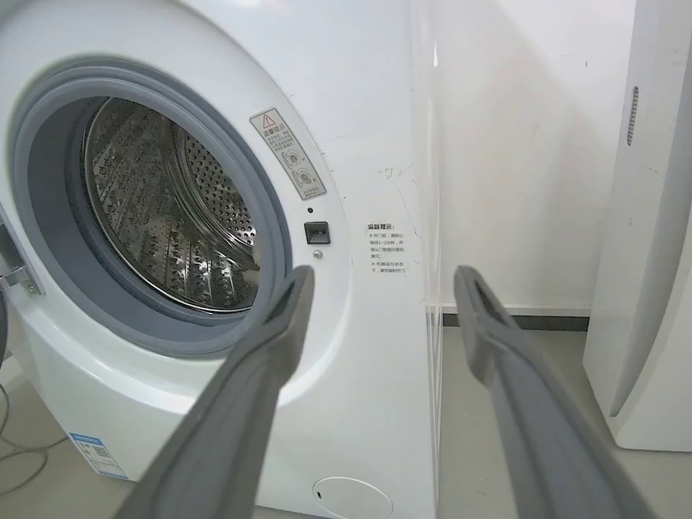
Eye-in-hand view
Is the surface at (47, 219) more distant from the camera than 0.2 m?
yes
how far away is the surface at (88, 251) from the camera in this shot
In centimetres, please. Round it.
50 cm
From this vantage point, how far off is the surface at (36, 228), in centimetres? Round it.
44 cm
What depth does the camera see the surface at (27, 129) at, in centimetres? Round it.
37 cm
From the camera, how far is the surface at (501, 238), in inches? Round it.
32 in
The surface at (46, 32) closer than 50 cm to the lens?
yes
